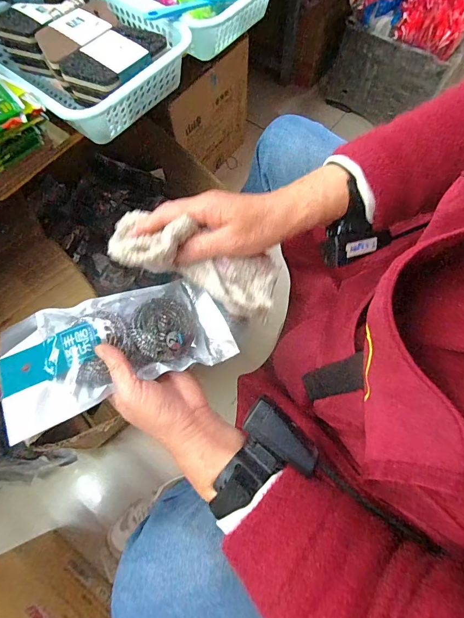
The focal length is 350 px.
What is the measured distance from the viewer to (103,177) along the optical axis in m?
0.815

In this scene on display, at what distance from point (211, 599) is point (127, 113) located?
537 mm

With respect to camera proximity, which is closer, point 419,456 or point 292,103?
point 419,456

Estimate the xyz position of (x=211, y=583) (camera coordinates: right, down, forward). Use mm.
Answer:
(-18, 219, 321)

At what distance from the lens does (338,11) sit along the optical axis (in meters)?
0.869

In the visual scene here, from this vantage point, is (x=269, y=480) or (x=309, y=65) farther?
(x=309, y=65)

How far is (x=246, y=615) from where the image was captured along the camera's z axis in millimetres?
319

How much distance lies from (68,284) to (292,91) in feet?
3.373

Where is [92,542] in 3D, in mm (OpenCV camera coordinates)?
(-276, 450, 760)

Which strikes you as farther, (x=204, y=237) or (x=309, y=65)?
(x=309, y=65)

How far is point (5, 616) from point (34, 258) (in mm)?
474

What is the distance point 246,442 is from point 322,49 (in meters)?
1.145

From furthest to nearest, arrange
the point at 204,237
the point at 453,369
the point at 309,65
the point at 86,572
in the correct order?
1. the point at 309,65
2. the point at 86,572
3. the point at 204,237
4. the point at 453,369

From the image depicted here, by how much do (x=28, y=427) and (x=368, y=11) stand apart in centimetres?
118.7

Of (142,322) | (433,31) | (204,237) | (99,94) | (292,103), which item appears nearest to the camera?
(204,237)

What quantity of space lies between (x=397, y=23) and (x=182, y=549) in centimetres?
117.8

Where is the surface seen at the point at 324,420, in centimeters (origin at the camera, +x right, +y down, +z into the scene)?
(10.4, 12.1, 42.4)

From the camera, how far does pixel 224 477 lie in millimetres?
316

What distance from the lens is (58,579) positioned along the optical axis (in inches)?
25.14

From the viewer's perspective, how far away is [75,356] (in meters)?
0.337

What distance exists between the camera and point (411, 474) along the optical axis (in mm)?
229

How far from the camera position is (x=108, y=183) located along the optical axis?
0.822 meters

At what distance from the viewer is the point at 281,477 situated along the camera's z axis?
0.311 m
